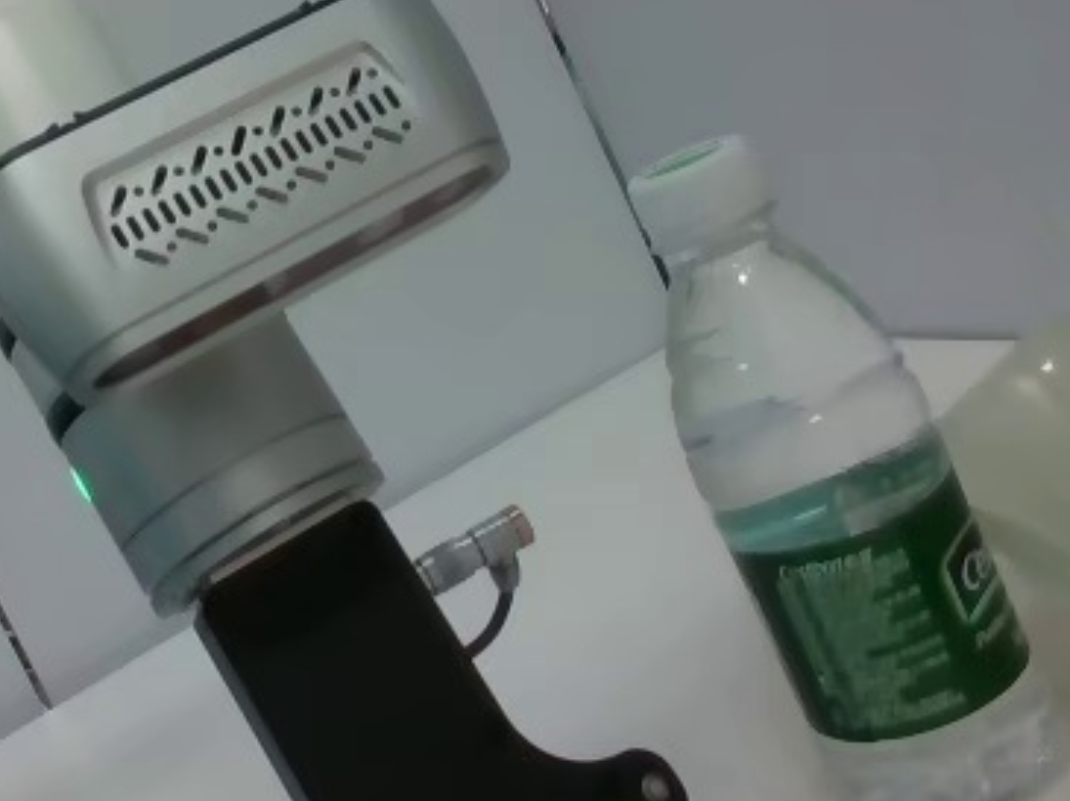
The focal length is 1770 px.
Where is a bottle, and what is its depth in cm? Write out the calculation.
Position in the image: (828, 556)
Edge pixels: (722, 536), (941, 436)
Size in the image = √((941 - 722)² + (536 - 436)²) = 241 px
Real size ≈ 5.8 cm
Distance from the camera = focal length · real size / size in the image = 1770 · 5.8 / 241 = 42.6 cm
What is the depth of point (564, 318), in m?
0.97
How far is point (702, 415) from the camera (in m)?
0.45
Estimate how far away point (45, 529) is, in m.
0.88
